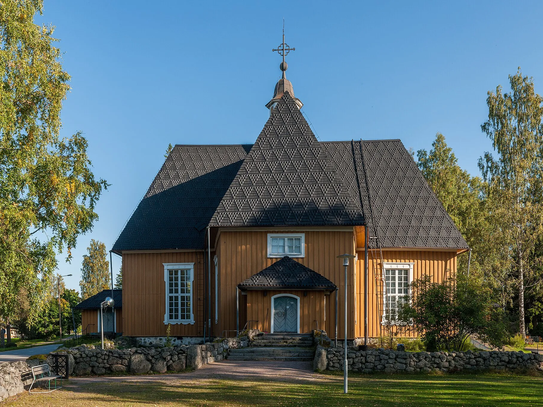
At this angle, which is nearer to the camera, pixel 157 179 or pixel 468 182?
pixel 157 179

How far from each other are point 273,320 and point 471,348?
7370 millimetres

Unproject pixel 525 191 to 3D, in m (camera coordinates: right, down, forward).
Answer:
(15.00, -0.69, 31.53)

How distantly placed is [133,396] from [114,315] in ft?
57.7

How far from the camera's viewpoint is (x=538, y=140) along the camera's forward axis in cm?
3228

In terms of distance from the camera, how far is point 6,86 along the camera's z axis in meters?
16.3

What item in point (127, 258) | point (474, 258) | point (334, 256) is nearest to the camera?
point (334, 256)

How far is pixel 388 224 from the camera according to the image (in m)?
23.9

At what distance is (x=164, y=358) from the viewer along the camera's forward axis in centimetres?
1494

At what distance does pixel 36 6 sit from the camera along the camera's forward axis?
18.2 meters

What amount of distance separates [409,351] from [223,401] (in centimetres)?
948

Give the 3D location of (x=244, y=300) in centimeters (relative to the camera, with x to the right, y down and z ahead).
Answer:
(-104, 377, 2109)

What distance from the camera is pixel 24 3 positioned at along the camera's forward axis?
17.9m

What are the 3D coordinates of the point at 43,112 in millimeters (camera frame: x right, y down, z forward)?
(-7398, -2953, 17697)

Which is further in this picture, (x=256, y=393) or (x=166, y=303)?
(x=166, y=303)

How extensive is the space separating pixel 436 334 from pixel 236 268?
312 inches

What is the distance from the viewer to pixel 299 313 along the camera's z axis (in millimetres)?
19871

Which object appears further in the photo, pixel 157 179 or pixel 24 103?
pixel 157 179

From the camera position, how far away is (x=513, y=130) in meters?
32.5

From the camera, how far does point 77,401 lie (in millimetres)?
11231

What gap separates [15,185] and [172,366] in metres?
6.88

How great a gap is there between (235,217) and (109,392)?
972 centimetres

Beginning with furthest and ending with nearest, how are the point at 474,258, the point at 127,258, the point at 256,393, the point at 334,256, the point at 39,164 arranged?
the point at 474,258 → the point at 127,258 → the point at 334,256 → the point at 39,164 → the point at 256,393
